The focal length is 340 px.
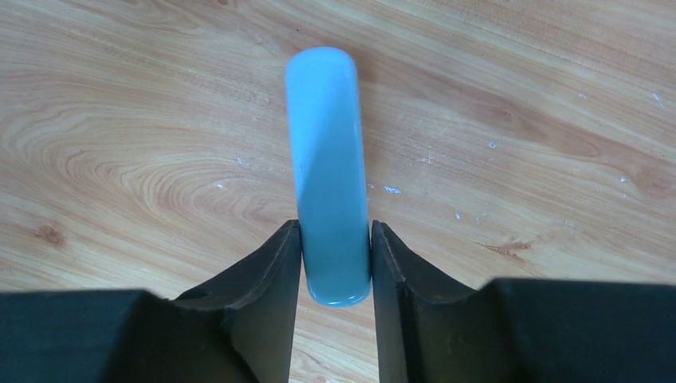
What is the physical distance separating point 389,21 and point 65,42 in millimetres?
154

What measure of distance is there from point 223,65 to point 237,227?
8.5 centimetres

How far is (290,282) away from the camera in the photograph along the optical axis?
11.6cm

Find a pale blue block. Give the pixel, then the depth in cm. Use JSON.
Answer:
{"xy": [327, 152], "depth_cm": 12.9}

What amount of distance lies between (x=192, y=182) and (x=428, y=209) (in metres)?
0.127

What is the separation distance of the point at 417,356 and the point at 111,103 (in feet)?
0.603

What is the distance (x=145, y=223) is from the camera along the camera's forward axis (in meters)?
0.192

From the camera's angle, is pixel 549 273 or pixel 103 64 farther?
pixel 549 273

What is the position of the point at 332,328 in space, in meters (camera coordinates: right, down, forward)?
(-0.001, 0.085, 0.209)

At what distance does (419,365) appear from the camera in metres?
0.063

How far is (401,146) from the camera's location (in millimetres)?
171

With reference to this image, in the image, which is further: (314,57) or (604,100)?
(604,100)

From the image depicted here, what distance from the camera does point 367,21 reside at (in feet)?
0.503

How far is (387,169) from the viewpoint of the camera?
17.5 centimetres

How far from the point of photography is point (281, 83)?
16.4 centimetres

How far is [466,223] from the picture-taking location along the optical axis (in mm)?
183

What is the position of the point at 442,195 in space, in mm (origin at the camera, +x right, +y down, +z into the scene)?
(56, 3, 178)

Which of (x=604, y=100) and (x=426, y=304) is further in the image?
(x=604, y=100)
